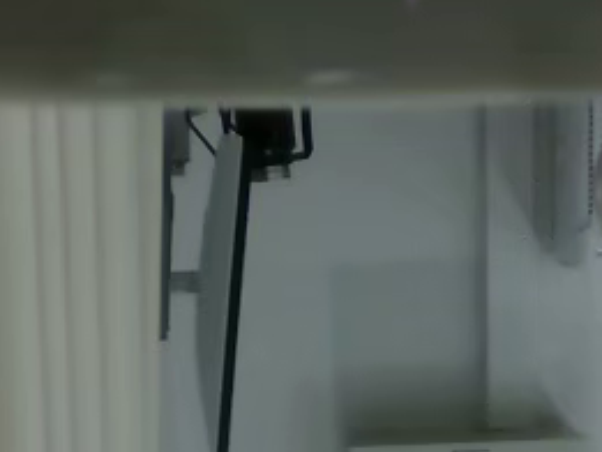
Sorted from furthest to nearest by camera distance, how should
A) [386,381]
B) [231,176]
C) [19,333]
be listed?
[386,381], [231,176], [19,333]

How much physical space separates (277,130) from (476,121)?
1168 mm

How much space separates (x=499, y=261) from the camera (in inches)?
129.00

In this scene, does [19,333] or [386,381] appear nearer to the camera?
[19,333]

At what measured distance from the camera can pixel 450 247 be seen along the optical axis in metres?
3.274

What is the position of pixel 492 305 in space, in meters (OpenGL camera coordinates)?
(0.443, -0.185, -3.274)

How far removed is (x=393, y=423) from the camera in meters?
3.271

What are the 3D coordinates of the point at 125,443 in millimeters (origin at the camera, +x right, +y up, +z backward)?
(-96, -119, -755)

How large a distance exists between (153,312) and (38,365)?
0.288 ft

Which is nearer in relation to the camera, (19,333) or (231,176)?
(19,333)

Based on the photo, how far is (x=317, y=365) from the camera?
10.728 feet

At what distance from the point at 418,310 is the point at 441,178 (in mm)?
307

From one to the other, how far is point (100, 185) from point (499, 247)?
102.52 inches

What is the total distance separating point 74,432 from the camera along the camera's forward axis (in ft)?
2.388

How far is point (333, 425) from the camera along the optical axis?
128.75 inches

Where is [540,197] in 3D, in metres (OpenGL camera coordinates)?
(0.549, 0.064, -3.278)

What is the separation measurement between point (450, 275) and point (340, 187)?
0.327 m

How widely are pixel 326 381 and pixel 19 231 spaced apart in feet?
8.550

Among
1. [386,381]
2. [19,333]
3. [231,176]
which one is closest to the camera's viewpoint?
[19,333]

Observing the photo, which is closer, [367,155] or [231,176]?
[231,176]

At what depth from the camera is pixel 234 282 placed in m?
1.584

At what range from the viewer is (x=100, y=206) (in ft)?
2.414

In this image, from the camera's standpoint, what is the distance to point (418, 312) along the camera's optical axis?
3271 mm
